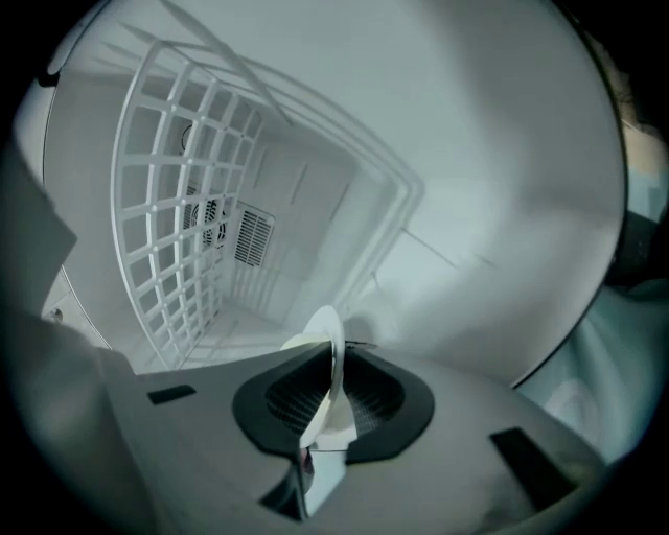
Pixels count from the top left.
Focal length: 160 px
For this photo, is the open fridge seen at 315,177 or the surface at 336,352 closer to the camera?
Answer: the surface at 336,352
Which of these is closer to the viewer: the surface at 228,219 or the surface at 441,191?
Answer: the surface at 441,191
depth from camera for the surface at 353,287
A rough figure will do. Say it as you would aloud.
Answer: twenty-two centimetres
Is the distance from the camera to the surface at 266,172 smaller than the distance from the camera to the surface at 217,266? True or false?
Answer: true
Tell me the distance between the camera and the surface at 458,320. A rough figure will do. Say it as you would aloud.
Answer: seven centimetres
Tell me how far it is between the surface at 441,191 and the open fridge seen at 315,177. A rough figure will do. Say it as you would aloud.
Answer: fourteen centimetres
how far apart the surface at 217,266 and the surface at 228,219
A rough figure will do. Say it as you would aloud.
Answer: nine centimetres
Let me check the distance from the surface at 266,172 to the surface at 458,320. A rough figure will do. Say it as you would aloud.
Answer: twenty-four centimetres
